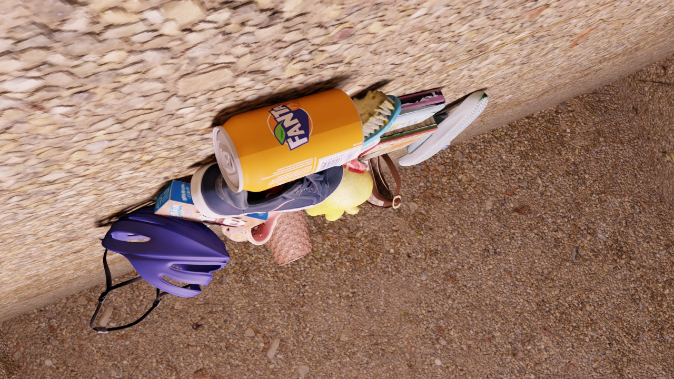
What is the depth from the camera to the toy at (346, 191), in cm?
92.9
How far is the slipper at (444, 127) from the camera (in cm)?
106.3
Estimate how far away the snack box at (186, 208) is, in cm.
73.7
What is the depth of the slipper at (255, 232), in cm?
105.9
